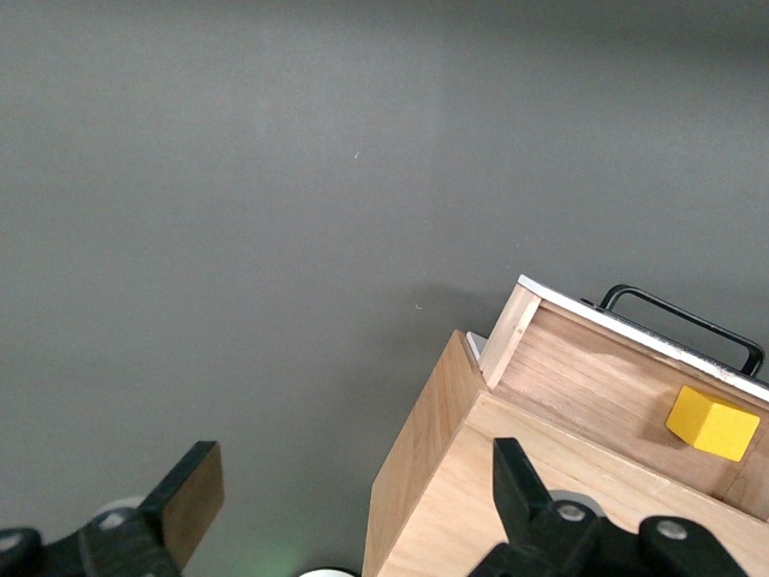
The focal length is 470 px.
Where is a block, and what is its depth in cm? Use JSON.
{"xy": [711, 423], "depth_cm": 43.8}
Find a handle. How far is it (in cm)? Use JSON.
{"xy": [609, 301], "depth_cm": 44.0}
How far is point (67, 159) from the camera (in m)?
0.582
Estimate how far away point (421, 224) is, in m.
0.584
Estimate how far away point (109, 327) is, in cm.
62.6
